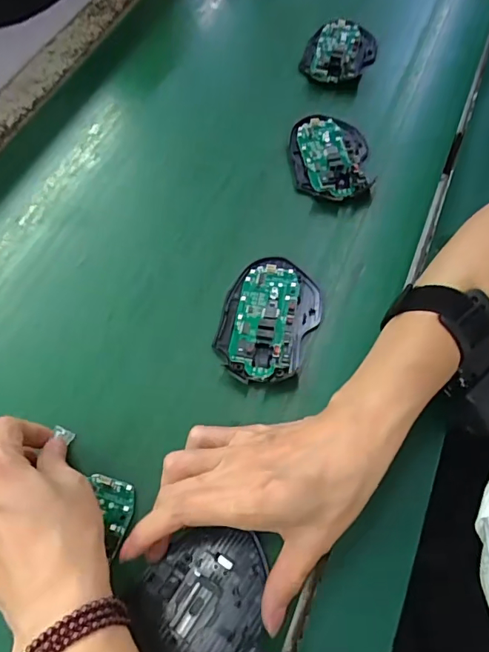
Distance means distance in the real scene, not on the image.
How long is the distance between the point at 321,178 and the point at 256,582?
0.337 metres

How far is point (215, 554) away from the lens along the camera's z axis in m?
0.292

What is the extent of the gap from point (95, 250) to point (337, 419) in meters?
0.262

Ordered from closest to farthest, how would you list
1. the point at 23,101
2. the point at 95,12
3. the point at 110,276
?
1. the point at 110,276
2. the point at 23,101
3. the point at 95,12

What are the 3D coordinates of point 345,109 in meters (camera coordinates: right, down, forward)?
(0.110, -0.231, 0.548)

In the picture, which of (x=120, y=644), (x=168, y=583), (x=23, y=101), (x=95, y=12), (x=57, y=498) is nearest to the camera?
(x=120, y=644)

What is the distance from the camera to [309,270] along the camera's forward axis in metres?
0.404

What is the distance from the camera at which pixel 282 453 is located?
0.271 m

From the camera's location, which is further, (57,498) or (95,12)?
(95,12)

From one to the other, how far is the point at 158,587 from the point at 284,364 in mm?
171

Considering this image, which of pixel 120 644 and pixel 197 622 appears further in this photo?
pixel 197 622

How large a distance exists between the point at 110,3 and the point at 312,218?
395 millimetres

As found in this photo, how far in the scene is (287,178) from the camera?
0.459 meters

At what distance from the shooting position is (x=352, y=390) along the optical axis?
0.971 feet

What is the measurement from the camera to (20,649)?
21.2 centimetres

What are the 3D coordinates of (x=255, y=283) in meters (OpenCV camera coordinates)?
(0.009, -0.032, 0.393)

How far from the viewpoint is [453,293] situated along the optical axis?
0.997 ft

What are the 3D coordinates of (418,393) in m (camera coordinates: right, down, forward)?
(0.103, 0.040, 0.279)

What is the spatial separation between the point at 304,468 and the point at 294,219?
0.821ft

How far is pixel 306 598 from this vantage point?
28.3 centimetres

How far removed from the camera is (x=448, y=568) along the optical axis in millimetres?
365

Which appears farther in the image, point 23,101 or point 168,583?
point 23,101

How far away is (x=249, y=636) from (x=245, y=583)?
1.14 inches
